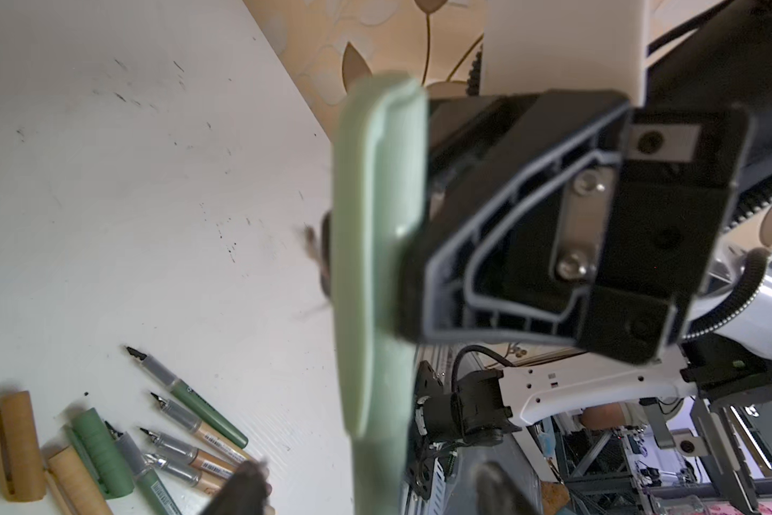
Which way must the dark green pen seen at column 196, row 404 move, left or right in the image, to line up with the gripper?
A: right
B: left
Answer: A
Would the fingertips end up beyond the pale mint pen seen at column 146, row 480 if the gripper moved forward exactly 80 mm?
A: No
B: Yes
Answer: A
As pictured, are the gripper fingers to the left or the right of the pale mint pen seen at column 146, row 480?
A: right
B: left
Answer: A
